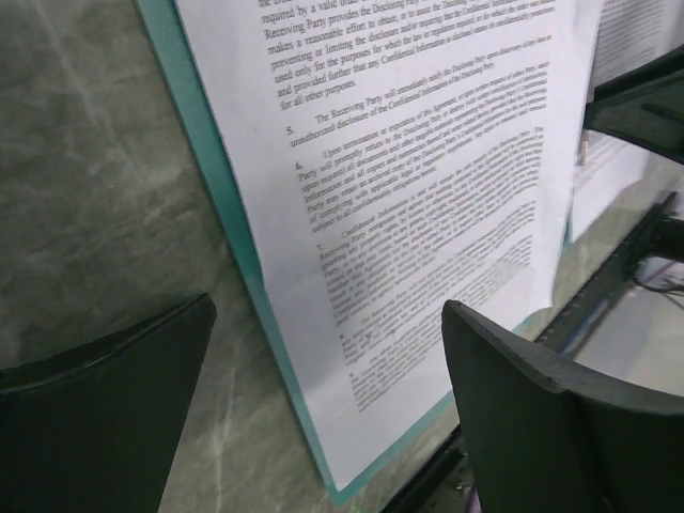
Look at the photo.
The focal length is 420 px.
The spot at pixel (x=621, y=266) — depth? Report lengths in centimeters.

57 cm

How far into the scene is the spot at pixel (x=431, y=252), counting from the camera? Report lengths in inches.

9 in

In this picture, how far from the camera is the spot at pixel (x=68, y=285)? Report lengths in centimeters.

12 cm

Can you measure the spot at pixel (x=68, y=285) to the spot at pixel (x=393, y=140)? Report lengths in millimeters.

138 mm

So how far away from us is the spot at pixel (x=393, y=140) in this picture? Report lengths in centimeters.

19 cm

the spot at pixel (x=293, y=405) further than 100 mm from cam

Yep

